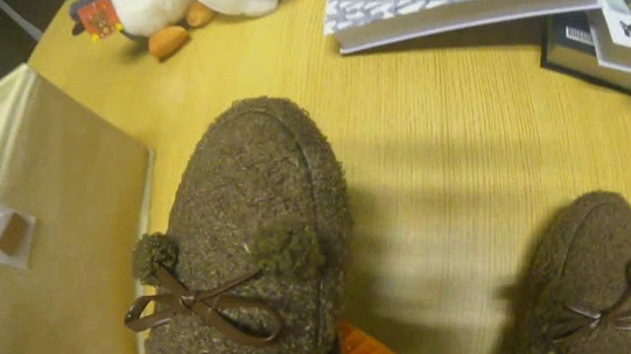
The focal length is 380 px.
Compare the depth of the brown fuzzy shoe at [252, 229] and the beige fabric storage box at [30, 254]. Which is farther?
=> beige fabric storage box
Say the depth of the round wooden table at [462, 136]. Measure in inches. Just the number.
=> 11.2
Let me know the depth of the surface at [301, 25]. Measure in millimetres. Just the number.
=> 373
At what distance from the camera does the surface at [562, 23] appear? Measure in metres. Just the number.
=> 0.256
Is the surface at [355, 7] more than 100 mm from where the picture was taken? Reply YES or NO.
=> YES
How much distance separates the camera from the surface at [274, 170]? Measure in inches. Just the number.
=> 5.0
